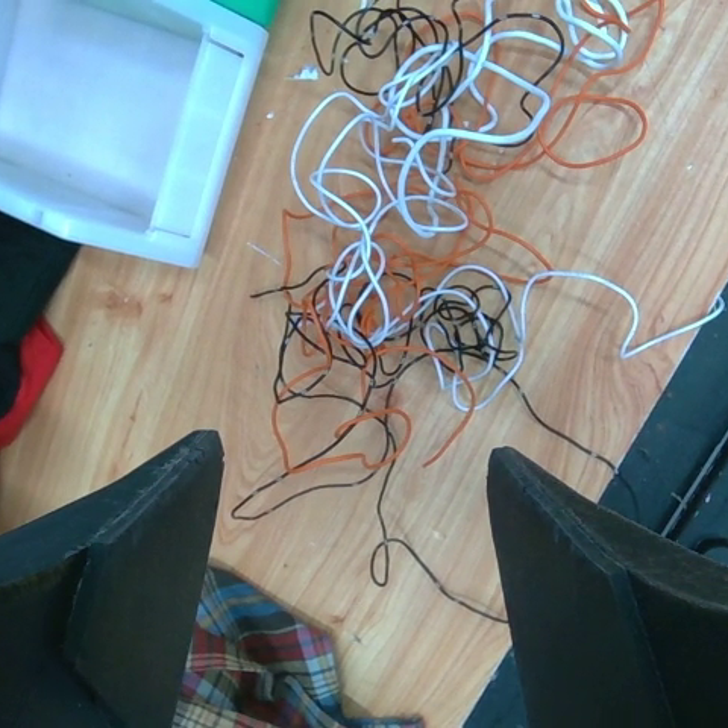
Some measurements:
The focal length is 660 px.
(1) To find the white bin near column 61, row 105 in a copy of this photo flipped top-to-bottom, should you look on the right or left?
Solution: Left.
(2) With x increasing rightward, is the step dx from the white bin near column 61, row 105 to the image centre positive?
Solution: Yes.
